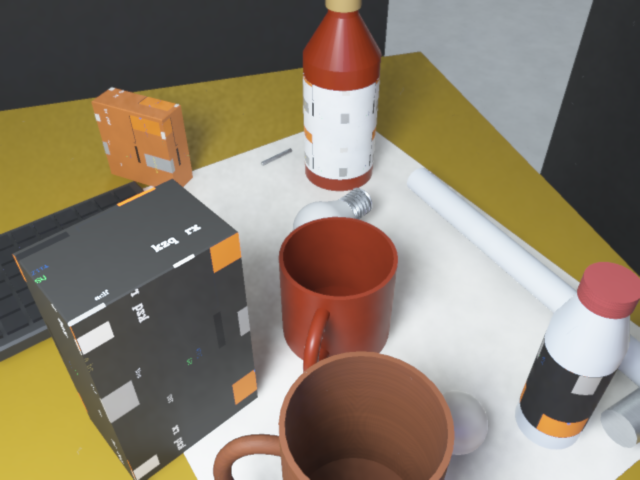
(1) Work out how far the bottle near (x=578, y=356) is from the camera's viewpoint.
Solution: 33.8 centimetres
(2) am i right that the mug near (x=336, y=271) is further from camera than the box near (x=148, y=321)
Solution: yes
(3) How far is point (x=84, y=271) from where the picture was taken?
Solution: 29.9 centimetres
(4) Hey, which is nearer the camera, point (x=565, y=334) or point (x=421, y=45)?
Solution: point (x=565, y=334)
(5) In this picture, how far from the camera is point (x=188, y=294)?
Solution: 32.0 centimetres
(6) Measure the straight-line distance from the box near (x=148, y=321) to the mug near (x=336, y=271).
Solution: 20.8 centimetres
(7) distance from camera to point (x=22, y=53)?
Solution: 82.0 centimetres
